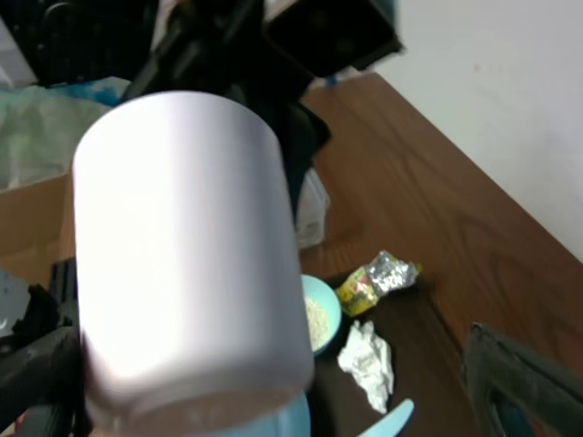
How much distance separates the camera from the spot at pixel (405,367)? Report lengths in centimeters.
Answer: The spot at pixel (405,367) has a depth from the camera of 51.2 cm.
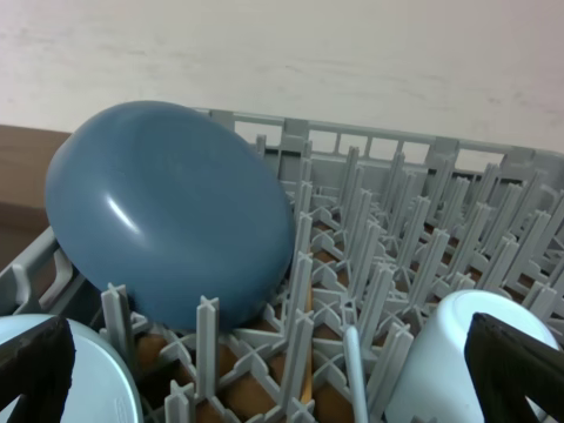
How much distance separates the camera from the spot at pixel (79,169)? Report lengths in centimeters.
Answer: The spot at pixel (79,169) has a depth from the camera of 23.2 cm.
